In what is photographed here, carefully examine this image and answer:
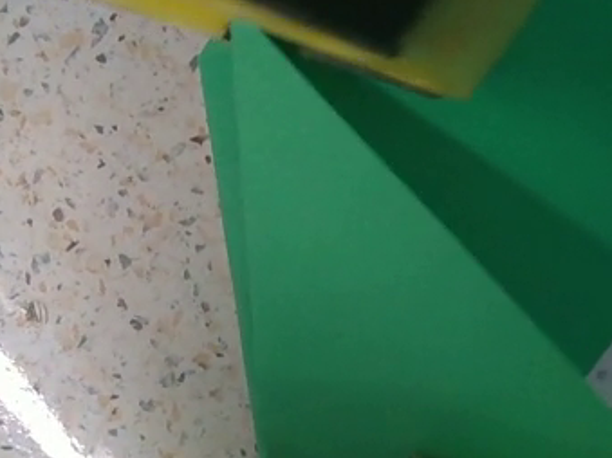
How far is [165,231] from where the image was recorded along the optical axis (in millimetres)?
138

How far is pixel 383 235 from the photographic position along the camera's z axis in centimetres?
9.4

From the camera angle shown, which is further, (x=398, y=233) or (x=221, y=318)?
(x=221, y=318)

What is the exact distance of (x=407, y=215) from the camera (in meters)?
0.09

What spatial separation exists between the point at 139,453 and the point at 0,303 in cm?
4.1

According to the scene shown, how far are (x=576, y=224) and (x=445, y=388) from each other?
54 mm

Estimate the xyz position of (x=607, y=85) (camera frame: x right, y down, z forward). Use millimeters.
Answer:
(56, -27, 136)

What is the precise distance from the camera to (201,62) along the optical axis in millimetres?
140

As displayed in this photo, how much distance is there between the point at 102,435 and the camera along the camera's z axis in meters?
0.14

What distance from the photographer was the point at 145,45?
14.0cm

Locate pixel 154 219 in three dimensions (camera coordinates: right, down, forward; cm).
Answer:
(-3.0, -0.2, 13.8)

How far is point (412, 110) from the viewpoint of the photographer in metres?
0.14

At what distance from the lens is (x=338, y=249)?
0.10 meters

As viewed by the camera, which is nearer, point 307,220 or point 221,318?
point 307,220

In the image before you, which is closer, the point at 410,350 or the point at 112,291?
the point at 410,350

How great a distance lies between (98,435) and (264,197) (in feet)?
0.23

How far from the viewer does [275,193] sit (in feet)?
0.31

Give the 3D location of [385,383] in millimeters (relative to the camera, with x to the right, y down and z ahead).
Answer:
(11, 22, 100)

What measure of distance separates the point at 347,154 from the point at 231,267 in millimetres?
52

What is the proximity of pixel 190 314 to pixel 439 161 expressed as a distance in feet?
0.18

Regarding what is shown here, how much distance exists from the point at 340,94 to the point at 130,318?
60 mm
